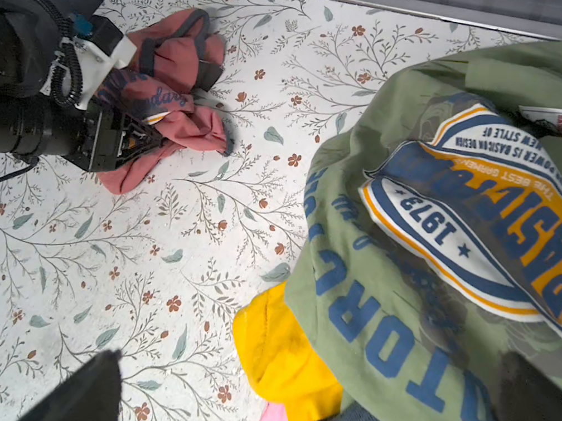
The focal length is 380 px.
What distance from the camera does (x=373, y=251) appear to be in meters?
0.21

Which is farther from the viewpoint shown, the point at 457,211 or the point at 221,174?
the point at 221,174

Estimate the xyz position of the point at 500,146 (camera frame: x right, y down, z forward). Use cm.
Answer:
(13.7, -3.7, 22.0)

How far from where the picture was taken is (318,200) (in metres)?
0.25

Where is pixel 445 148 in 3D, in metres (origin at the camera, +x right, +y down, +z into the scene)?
(0.122, -0.043, 0.265)

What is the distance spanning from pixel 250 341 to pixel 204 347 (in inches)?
4.53

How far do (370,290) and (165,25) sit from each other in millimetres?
495

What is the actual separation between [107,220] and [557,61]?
0.56 metres

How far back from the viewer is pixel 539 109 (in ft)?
0.88

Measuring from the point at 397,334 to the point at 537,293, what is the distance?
3.17 inches

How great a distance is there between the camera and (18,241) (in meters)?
0.54

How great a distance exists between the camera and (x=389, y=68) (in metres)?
0.44

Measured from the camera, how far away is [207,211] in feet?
1.52

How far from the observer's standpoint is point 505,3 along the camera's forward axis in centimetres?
42.2

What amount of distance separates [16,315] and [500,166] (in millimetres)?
552

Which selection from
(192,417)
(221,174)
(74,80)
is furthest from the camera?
(221,174)

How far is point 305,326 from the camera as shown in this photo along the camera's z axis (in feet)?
0.73

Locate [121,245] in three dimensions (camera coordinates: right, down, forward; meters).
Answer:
(-0.193, 0.037, 0.487)

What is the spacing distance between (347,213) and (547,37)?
0.37m

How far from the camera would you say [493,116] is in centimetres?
22.8

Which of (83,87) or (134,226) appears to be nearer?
(83,87)

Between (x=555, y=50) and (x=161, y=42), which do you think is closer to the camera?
(x=555, y=50)

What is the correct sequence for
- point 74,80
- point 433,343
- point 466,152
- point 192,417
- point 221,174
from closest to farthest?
point 433,343 < point 466,152 < point 74,80 < point 192,417 < point 221,174
